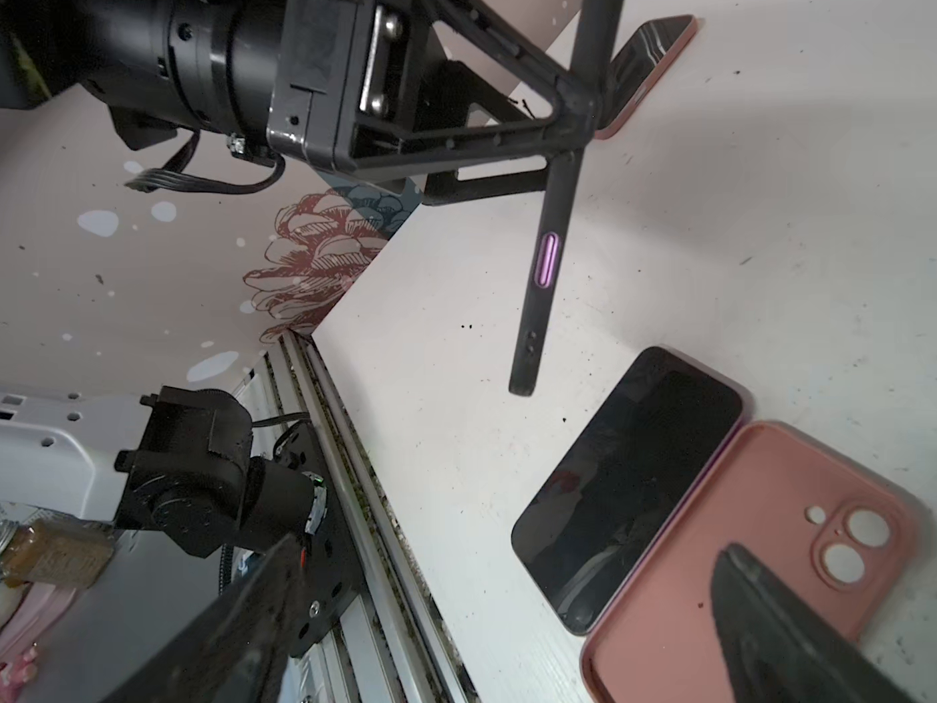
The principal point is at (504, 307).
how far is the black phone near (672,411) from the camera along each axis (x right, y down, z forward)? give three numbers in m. [0.094, 0.055, 0.256]
